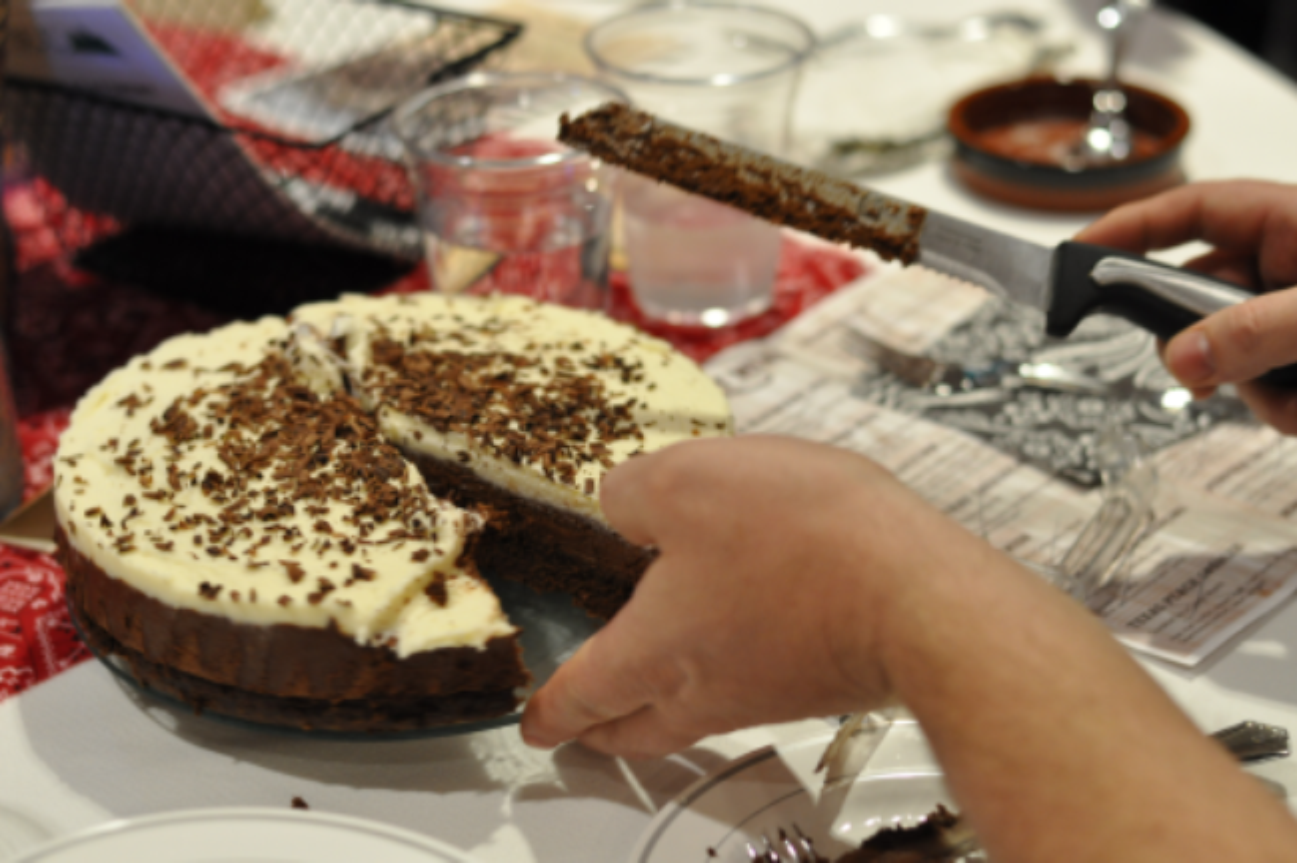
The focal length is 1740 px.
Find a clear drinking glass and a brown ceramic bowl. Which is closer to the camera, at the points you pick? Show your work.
Clear drinking glass: at (510, 186), depth ≈ 74.6 cm
Brown ceramic bowl: at (1042, 140), depth ≈ 94.2 cm
Comparison: 74.6 < 94.2
Closer to the camera: clear drinking glass
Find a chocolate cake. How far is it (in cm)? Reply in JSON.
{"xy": [344, 512], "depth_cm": 61.0}
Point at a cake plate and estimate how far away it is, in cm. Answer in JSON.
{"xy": [516, 600], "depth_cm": 63.9}
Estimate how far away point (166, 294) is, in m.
0.848
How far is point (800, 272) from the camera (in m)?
0.874
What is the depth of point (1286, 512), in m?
0.688
